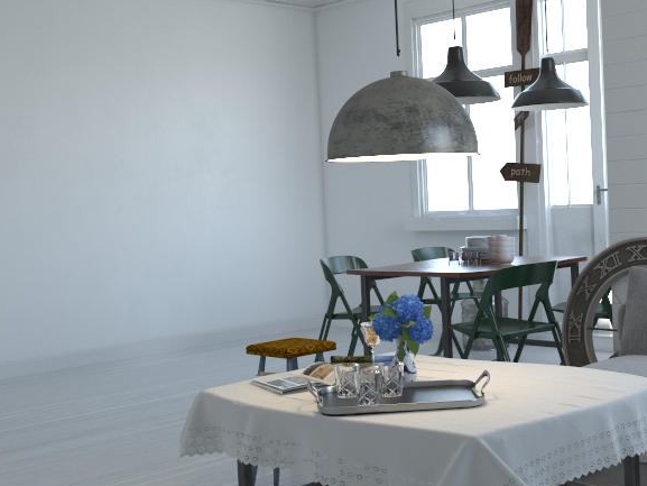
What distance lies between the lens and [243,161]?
10.8 meters

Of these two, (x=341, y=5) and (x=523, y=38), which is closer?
(x=523, y=38)

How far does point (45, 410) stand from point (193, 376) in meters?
1.45

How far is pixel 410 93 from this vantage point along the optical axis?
3.59 m

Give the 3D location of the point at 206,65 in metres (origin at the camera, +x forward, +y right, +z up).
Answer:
(10.47, -1.22, 1.85)

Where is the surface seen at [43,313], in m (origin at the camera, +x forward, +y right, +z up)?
(9.26, -2.55, -0.64)

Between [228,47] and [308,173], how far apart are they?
1.72 m

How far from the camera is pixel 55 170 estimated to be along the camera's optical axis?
9.34 m

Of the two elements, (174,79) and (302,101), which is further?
(302,101)

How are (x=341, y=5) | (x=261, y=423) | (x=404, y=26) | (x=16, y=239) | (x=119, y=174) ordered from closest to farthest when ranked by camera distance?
(x=261, y=423) < (x=16, y=239) < (x=119, y=174) < (x=404, y=26) < (x=341, y=5)

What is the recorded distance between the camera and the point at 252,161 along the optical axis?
35.7ft

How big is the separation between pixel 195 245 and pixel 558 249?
3710 mm

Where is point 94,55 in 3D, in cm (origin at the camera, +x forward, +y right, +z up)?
(960, -217, 179)

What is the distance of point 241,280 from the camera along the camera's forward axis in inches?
424

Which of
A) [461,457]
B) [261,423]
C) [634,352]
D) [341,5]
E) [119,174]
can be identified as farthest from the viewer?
[341,5]

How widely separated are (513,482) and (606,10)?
394 cm

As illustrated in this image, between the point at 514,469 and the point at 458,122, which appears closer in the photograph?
the point at 514,469

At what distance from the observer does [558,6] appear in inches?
358

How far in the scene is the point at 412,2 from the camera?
10331mm

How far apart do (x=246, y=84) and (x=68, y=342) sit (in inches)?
132

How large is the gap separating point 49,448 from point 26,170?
143 inches

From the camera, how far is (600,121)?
8748 mm

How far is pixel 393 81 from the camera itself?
144 inches
